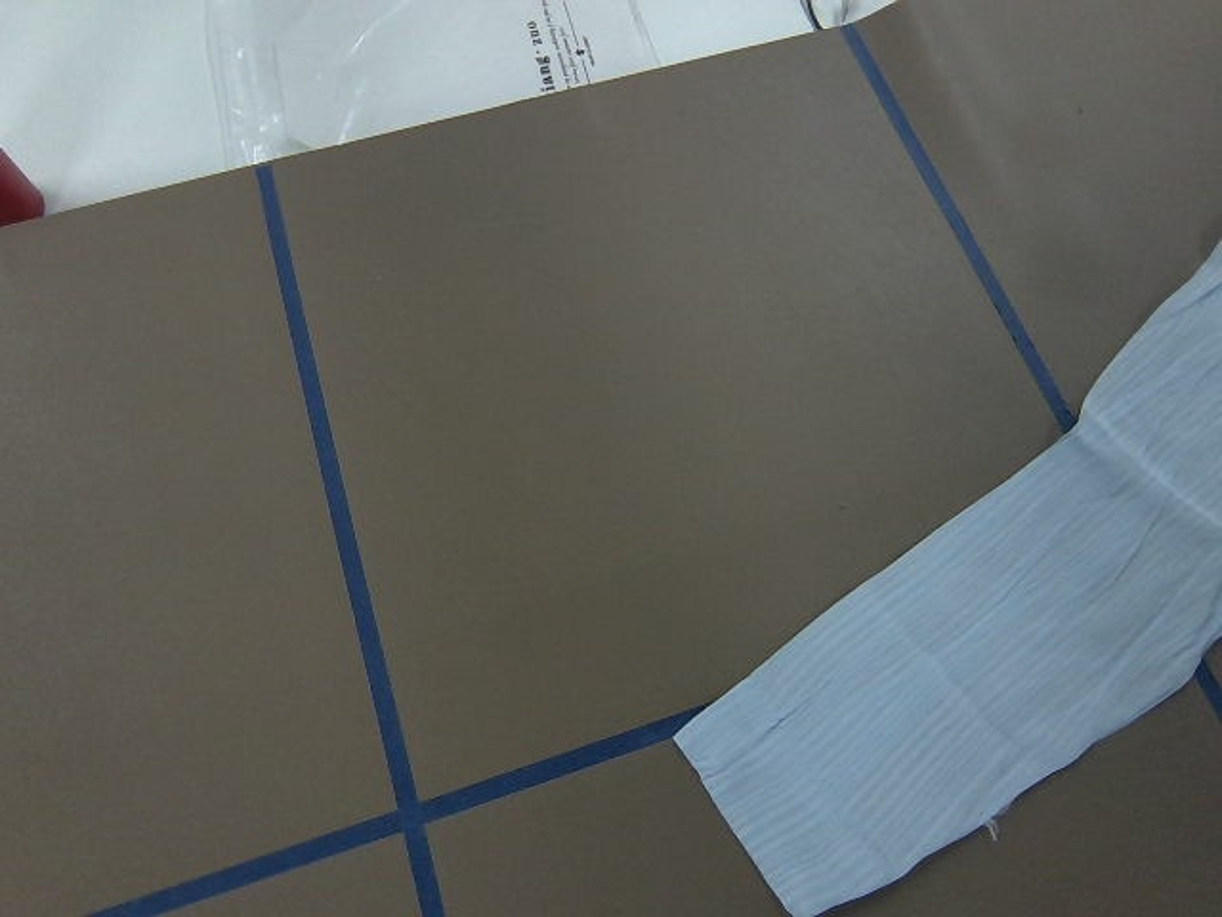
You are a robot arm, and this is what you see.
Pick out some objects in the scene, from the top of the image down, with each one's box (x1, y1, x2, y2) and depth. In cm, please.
1. clear plastic bag: [206, 0, 657, 166], 71.5 cm
2. red object: [0, 149, 44, 225], 63.2 cm
3. light blue cloth: [676, 246, 1222, 917], 46.6 cm

